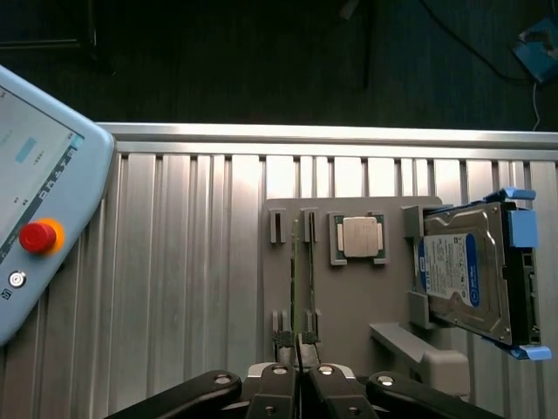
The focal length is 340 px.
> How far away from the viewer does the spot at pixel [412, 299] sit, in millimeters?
376mm
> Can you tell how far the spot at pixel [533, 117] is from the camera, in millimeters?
1372mm
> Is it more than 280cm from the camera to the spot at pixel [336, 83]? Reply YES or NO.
NO
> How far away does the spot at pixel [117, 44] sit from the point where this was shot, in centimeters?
129cm
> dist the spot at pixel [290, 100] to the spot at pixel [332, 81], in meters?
0.18m
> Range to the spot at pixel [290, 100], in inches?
51in
